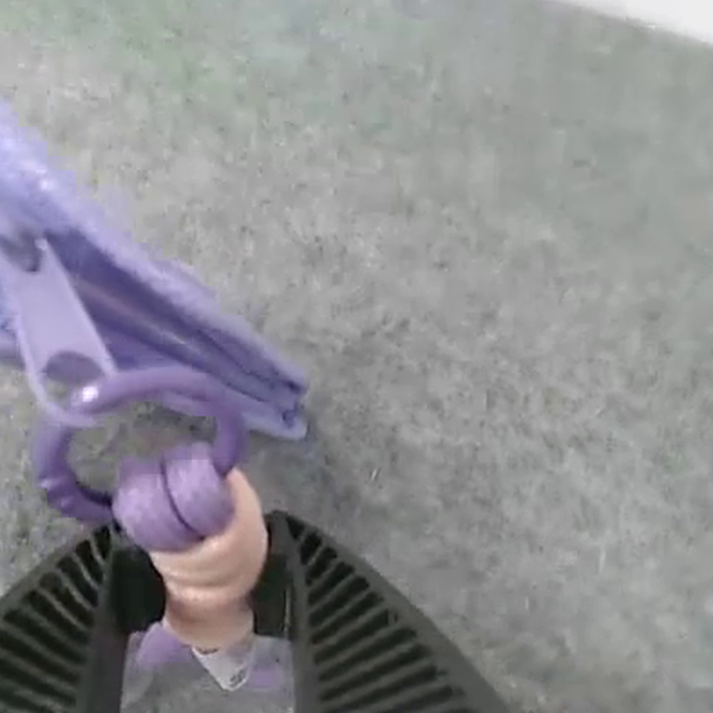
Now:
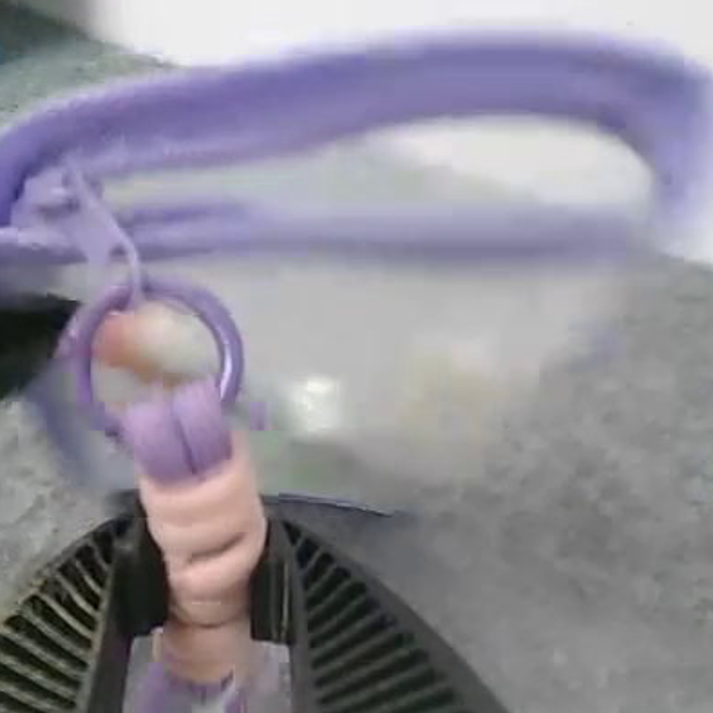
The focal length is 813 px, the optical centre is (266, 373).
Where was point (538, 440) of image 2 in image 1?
[687, 341]
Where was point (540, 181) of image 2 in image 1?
[686, 12]
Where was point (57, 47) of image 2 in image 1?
out of view
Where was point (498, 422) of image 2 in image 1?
[638, 320]
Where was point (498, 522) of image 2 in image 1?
[640, 442]
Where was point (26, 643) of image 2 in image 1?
on the gripper
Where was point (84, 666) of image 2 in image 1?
on the gripper
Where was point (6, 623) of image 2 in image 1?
on the gripper
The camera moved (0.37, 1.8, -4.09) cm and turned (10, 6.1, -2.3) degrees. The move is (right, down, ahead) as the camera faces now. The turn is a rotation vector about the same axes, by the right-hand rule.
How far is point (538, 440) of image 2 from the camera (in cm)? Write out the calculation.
Same point in image 1: (687, 341)
Lens distortion: small
With the camera's turn undone = (687, 341) rotated by (-10, -6.1, 2.3) degrees = (584, 497)
Parallax in y = 497 - 440 = 57 px
Pixels from centre = 497 - 373 = 124 px
Depth = (focal length × move down - pixels from centre × move ahead) / parallax = (813 × 1.8 - 124 × (-4.09)) / 57 = (1463.4 - (-507.16)) / 57 = 1970.56 / 57 = 34.6 cm
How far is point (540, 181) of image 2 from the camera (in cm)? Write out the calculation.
Same point in image 1: (686, 12)
Lens distortion: small
With the camera's turn undone = (686, 12) rotated by (-10, -6.1, 2.3) degrees = (572, 197)
Parallax in x = 572 - 540 = 32 px
Pixels from centre = 572 - 266 = 306 px
Depth = (focal length × move right - pixels from centre × move ahead) / parallax = (813 × 0.37 - 306 × (-4.09)) / 32 = (300.81 - (-1251.54)) / 32 = 1552.35 / 32 = 48.5 cm
